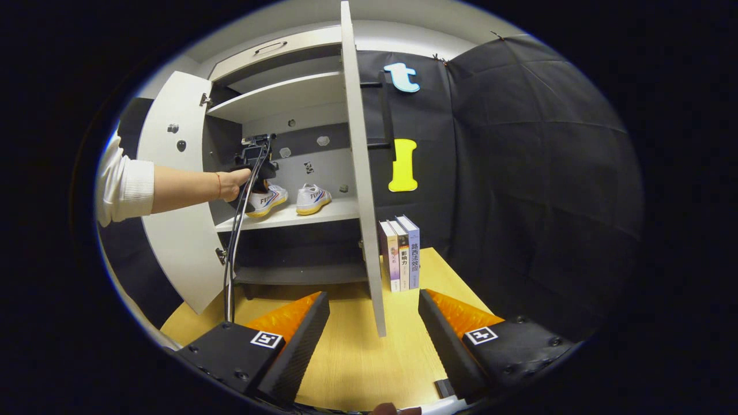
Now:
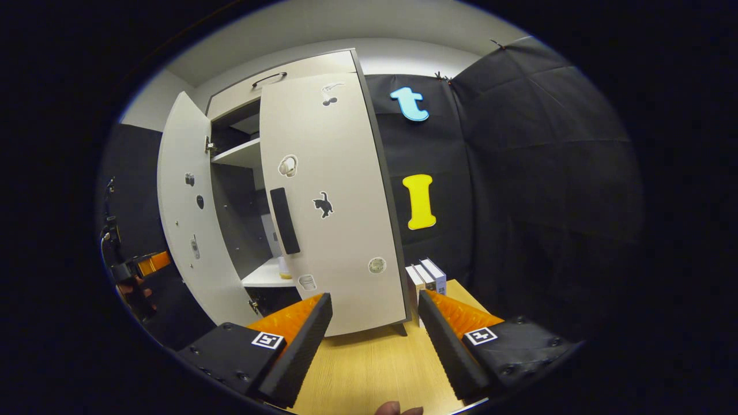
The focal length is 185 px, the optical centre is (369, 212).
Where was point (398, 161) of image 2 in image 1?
[384, 125]
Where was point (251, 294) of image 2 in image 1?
[222, 240]
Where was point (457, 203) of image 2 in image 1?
[440, 172]
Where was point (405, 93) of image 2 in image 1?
[398, 67]
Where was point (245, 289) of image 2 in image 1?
[218, 234]
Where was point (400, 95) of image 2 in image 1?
[393, 68]
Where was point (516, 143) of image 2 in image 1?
[503, 118]
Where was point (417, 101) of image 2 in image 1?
[410, 75]
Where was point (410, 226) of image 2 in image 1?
[391, 188]
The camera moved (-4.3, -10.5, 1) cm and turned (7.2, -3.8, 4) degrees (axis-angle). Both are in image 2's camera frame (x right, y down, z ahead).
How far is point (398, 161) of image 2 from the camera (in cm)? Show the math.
Same point in image 1: (384, 125)
Lens distortion: too large to triangulate
Depth by eye ~ 85.7 cm
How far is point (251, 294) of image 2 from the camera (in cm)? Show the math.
Same point in image 1: (222, 240)
Lens distortion: too large to triangulate
Depth by eye ~ 45.8 cm
